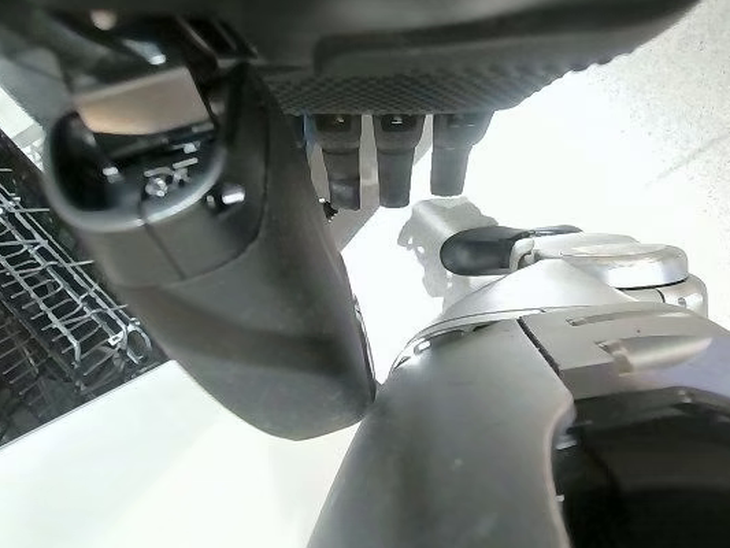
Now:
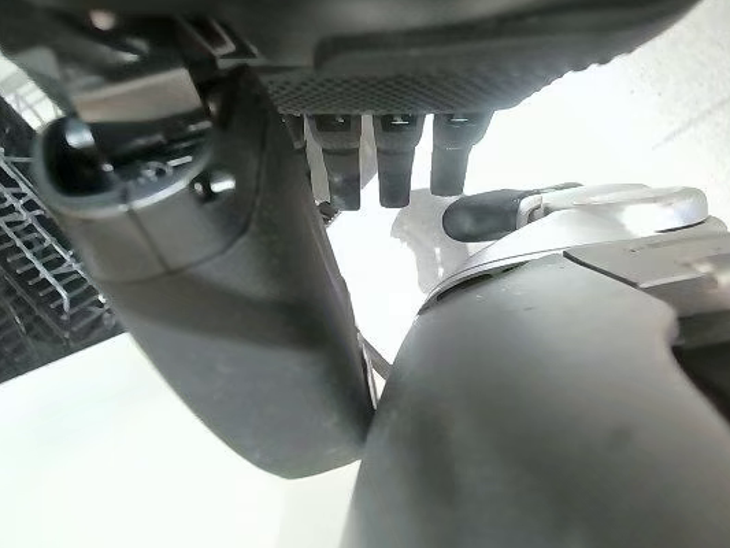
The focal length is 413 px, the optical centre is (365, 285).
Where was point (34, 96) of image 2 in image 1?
hidden
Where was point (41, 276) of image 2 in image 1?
[53, 325]
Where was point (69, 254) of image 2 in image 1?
[81, 298]
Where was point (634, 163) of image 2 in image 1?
[627, 200]
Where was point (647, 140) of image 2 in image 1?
[638, 178]
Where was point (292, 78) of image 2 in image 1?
on the gripper
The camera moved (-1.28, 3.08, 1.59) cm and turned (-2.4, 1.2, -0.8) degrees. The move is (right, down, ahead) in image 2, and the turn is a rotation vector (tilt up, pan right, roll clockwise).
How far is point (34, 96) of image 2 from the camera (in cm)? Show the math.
Same point in image 1: hidden, so can't triangulate
Depth ≈ 62.2 cm
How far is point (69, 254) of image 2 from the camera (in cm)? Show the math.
Same point in image 1: (81, 298)
Lens distortion: small
With the camera's turn undone = (81, 298) rotated by (2.4, -1.2, 0.8) degrees = (68, 277)
Disparity in y = 277 - 254 = 23 px
Pixels from centre = 277 - 285 = -8 px
Depth = (focal length · move down - pixels from centre · move ahead) / disparity = (413 · 3.08 - (-8) · 1.59) / 23 = (1272.04 - (-12.72)) / 23 = 1284.76 / 23 = 55.9 cm
